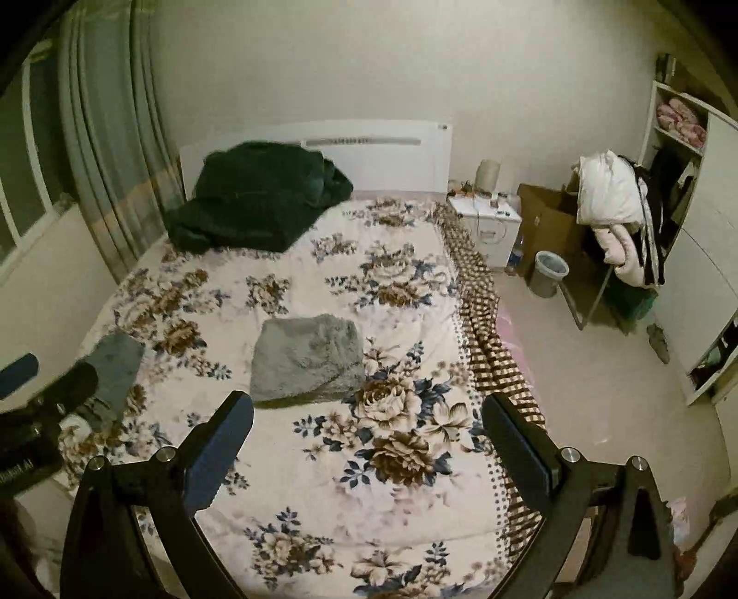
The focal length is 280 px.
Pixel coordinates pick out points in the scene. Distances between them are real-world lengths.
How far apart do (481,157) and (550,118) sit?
0.654m

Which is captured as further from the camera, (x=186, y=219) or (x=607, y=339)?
(x=607, y=339)

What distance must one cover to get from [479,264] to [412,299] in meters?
0.378

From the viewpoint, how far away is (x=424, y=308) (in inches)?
37.15

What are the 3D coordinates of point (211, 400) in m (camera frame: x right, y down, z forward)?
(-0.445, 0.250, 0.694)

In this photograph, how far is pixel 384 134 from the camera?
1.478m

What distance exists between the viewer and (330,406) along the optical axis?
0.698 metres

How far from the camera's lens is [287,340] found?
0.741 metres

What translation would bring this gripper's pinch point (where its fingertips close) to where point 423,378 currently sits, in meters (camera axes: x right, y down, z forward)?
(0.151, 0.144, 0.628)

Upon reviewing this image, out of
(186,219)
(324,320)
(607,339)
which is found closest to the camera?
(324,320)

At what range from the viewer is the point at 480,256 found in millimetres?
1166

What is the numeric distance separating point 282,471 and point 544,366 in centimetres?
139.9

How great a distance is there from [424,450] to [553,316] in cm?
149.4

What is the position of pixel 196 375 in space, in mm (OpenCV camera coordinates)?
(-525, 195, 745)

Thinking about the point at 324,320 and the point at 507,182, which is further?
the point at 507,182

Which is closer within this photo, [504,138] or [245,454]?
[245,454]

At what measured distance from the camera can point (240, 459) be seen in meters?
0.585

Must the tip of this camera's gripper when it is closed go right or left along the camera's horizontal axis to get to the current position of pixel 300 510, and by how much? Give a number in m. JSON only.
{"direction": "left", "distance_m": 0.151}

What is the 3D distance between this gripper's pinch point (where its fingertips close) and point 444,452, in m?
0.593

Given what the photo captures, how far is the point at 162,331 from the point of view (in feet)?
2.796

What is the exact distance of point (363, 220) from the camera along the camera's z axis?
1.385 meters

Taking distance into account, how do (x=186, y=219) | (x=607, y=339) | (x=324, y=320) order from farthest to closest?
1. (x=607, y=339)
2. (x=186, y=219)
3. (x=324, y=320)

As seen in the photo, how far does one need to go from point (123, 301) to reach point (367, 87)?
5.707 ft

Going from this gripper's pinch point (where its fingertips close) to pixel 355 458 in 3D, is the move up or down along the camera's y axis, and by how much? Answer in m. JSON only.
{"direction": "down", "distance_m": 0.305}

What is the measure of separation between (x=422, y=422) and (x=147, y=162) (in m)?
2.024

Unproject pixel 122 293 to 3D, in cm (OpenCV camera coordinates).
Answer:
(-117.2, -9.1, 98.6)

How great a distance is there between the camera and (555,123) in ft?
4.373
